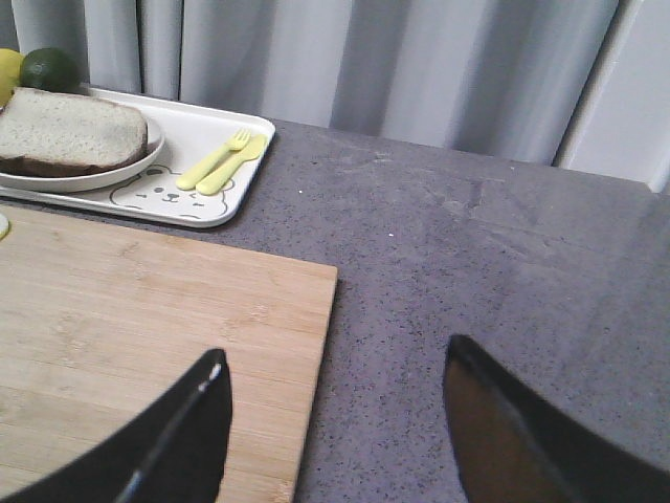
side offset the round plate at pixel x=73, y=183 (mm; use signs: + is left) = 245
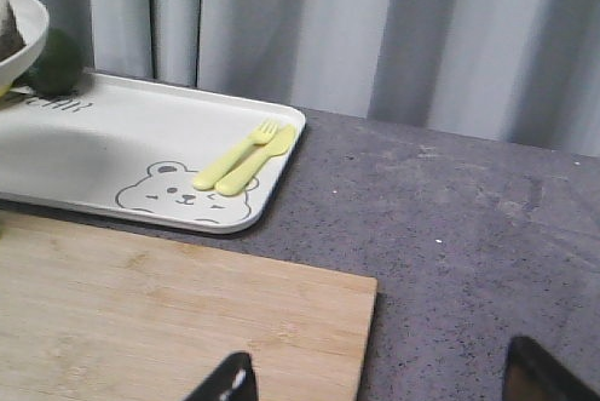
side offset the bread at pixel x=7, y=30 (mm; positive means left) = 254
